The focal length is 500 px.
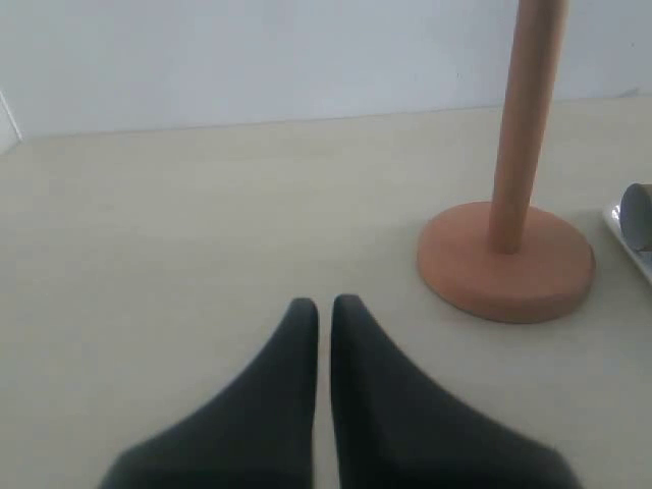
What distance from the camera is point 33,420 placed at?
12.29 inches

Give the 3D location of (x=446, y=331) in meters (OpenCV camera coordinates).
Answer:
(0.084, 0.075, 0.344)

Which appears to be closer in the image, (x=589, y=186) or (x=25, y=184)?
(x=589, y=186)

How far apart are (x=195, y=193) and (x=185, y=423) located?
0.49 metres

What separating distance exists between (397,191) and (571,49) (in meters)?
0.31

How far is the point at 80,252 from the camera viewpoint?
1.501 feet

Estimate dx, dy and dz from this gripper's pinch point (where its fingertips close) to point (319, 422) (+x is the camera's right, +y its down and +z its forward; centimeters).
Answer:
(-0.4, 8.5, 17.5)

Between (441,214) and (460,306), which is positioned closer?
(460,306)

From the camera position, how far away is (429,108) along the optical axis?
0.66 meters

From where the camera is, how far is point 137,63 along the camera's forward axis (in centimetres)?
62.7

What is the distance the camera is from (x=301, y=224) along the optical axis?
46.6cm

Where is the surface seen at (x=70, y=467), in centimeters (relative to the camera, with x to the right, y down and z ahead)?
(-14.2, 13.8, 28.5)

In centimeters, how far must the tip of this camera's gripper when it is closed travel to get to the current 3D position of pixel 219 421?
5.7

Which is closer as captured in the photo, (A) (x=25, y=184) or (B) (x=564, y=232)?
(B) (x=564, y=232)

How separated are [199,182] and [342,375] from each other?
0.48 meters

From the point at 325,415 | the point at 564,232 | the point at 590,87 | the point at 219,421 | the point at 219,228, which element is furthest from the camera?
the point at 590,87

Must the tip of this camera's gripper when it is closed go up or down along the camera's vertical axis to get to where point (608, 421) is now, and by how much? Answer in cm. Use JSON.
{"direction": "down", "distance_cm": 7.9}

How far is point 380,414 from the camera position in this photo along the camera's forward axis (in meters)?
0.07

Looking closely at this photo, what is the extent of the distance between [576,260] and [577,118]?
0.31 meters

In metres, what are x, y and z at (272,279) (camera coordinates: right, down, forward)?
(-0.042, 0.046, 0.403)

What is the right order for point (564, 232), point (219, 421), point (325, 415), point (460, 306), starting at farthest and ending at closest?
point (564, 232) → point (460, 306) → point (325, 415) → point (219, 421)

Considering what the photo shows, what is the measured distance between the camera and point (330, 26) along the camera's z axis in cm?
60.2

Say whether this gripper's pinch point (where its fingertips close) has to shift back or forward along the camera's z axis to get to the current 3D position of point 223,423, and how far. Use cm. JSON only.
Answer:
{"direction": "back", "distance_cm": 5.5}

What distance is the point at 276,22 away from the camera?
59.8 centimetres

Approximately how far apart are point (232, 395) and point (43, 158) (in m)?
0.67

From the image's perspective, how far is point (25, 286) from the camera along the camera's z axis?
1.383 feet

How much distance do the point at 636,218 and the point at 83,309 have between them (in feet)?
1.40
